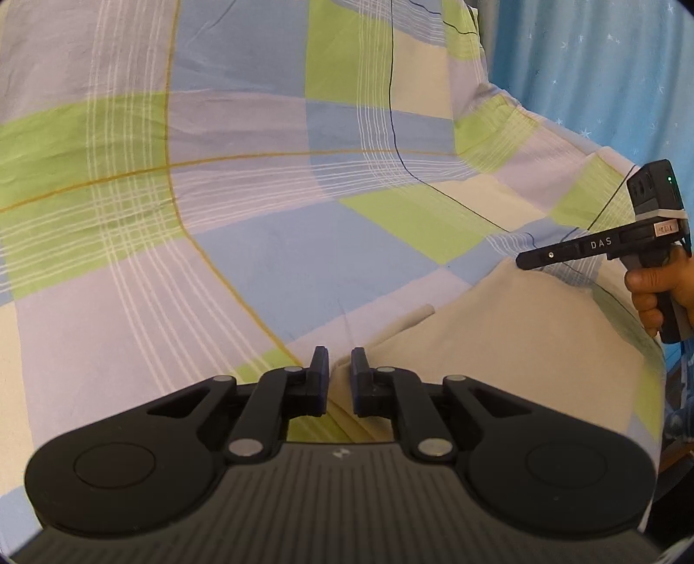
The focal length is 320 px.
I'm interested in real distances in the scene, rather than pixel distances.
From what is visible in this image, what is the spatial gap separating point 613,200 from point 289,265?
0.578m

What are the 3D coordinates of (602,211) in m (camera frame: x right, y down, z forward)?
(0.474, -0.114, 0.433)

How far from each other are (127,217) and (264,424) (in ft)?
0.832

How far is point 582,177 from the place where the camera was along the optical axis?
1.484 feet

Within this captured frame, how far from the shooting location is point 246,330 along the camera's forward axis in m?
0.193

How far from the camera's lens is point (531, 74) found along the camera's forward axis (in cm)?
60.1

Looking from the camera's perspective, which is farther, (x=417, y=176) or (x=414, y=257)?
(x=417, y=176)

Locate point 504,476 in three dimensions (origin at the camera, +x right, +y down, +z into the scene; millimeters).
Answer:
(32, 39, 47)

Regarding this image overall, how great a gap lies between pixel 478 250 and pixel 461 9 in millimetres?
601

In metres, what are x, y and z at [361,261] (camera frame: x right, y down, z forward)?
(0.017, -0.011, 0.275)

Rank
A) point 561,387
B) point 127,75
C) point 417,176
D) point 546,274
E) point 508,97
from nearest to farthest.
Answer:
point 561,387 → point 127,75 → point 546,274 → point 417,176 → point 508,97

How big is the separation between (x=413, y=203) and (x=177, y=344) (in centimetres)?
32.8

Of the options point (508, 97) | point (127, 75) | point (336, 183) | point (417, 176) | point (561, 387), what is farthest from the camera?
point (508, 97)

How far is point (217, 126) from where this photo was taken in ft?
0.912

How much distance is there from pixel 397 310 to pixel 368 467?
180mm

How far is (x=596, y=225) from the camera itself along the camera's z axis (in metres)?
0.441

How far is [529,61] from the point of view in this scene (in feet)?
1.932

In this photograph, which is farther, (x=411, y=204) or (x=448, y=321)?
(x=411, y=204)

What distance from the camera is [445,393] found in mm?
87

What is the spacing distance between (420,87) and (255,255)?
44.4 centimetres

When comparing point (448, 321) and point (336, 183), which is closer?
point (448, 321)

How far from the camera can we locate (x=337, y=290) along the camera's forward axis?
238 mm

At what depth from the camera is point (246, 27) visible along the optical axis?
25.1 cm
